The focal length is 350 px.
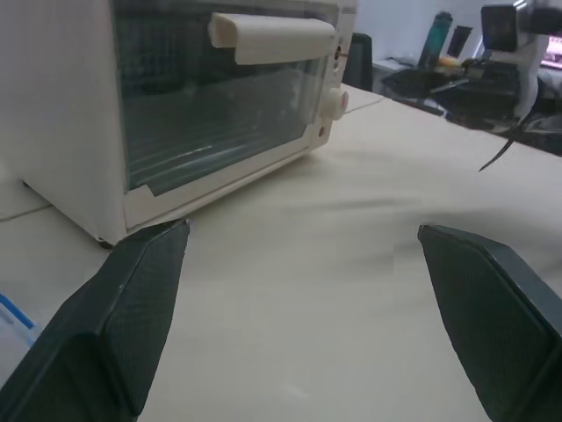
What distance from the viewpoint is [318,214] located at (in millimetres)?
329

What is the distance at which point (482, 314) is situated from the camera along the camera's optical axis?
7.2 centimetres

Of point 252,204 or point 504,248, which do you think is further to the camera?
point 252,204

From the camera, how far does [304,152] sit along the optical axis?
0.394 meters

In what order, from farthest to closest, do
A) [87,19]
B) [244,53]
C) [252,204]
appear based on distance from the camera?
[252,204]
[244,53]
[87,19]

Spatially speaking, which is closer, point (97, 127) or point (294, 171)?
point (97, 127)

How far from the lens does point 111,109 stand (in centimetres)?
17.7

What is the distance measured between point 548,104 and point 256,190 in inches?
10.58

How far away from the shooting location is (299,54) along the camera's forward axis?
0.871 feet

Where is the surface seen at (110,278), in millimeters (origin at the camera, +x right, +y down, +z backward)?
(-32, 12, -65)

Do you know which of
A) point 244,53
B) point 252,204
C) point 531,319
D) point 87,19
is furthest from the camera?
point 252,204

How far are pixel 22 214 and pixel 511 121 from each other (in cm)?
40.9

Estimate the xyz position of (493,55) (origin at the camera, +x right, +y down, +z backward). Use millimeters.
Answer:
(182, -134, -293)

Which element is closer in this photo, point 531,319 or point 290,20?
point 531,319

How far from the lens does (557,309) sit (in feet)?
0.199

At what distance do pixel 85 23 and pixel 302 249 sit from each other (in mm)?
201

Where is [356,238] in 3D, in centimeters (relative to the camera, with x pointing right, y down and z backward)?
(6.7, 2.3, -30.5)

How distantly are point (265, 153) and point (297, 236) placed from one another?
0.295ft

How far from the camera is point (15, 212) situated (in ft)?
0.889

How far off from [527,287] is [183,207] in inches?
9.26

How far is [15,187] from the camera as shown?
295 mm

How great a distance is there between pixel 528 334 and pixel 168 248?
2.99 inches

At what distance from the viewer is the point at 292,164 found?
0.407 metres
